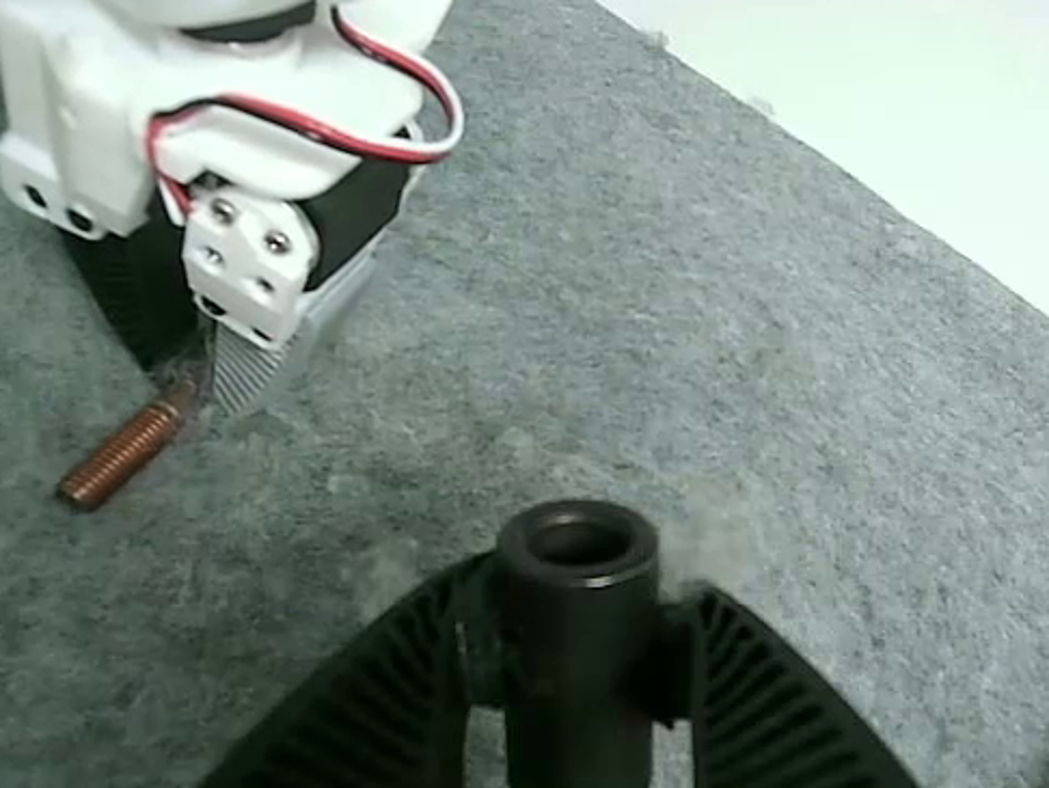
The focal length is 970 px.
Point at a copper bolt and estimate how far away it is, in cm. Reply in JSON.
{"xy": [150, 430], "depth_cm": 21.7}
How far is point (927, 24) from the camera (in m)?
0.416
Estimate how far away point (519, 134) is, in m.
0.374
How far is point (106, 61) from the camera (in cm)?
15.6
